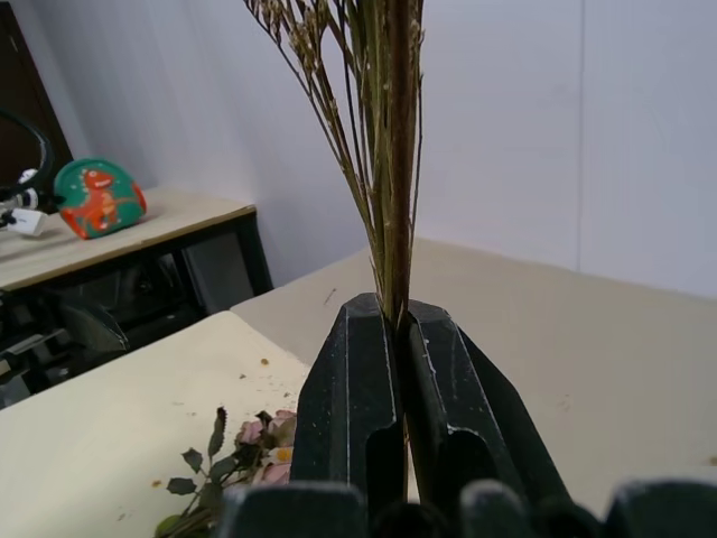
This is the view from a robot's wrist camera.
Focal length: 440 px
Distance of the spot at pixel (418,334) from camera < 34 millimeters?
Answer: no
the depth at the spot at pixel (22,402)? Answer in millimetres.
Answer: 574 millimeters
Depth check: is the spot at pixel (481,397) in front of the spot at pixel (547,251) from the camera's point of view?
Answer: yes
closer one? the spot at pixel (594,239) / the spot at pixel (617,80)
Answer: the spot at pixel (617,80)
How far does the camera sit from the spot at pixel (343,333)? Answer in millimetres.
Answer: 74 millimeters
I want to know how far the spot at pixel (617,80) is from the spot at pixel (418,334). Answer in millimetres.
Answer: 578 millimeters
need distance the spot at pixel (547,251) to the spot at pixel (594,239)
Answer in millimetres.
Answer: 75 millimeters
